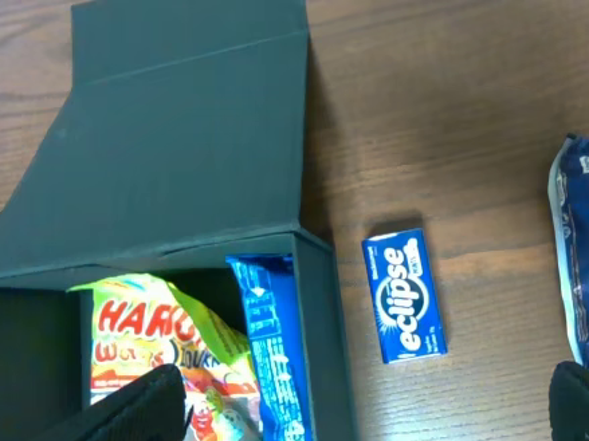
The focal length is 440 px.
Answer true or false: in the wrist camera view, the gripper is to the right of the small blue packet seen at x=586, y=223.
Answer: false
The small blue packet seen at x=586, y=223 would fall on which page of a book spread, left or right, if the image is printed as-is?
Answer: right
